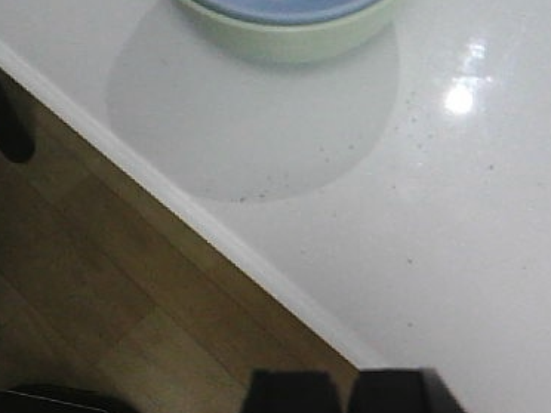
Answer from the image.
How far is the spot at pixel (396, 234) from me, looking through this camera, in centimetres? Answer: 32.3 centimetres
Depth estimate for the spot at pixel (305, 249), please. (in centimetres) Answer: 32.3 centimetres
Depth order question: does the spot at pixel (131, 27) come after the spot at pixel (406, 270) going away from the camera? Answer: yes
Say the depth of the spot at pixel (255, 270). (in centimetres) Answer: 32.1 centimetres
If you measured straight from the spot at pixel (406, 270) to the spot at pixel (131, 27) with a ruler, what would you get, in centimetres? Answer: 18.6 centimetres
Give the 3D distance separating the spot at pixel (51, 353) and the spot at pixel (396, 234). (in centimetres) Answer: 98.6 centimetres
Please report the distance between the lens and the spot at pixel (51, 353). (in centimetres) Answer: 119.2 centimetres
